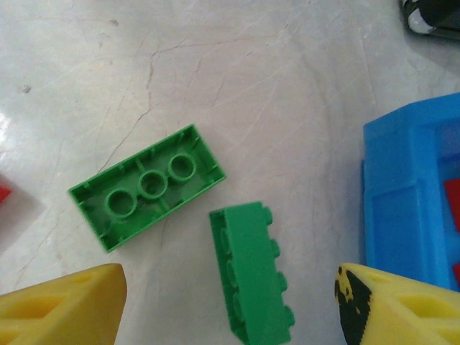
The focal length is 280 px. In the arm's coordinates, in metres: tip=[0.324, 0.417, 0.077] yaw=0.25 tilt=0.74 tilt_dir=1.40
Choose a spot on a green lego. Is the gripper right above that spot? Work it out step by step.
Green lego: pixel (253, 284)
Going straight down, the gripper lands at: (191, 263)
Error right in the image ≈ 0.021 m
Error up in the image ≈ -0.007 m
Image right, in the arm's axes = (cos(yaw), sin(yaw)) = (cos(0.25), sin(0.25)) = (0.969, 0.247)
Image up, in the arm's axes = (-sin(yaw), cos(yaw)) = (-0.247, 0.969)
Move = error right * image right + error up * image up = 0.021 * (0.969, 0.247) + (-0.007) * (-0.247, 0.969) = (0.022, -0.002) m
New position = tip + move = (0.324, 0.417) + (0.022, -0.002) = (0.346, 0.415) m
Distance to move = sqrt(0.022^2 + (-0.002)^2) = 0.022 m
Lined up (within 0.02 m)? 0.022 >= 0.02, so no
